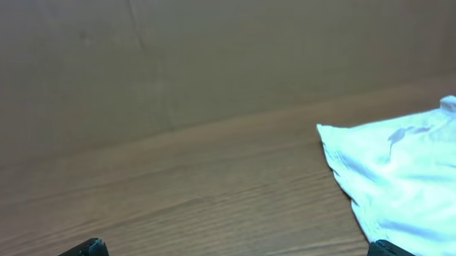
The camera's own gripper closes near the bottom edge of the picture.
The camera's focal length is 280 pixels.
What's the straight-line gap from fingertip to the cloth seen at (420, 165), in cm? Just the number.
36
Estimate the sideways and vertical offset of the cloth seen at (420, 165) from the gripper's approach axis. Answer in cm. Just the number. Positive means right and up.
(24, -9)
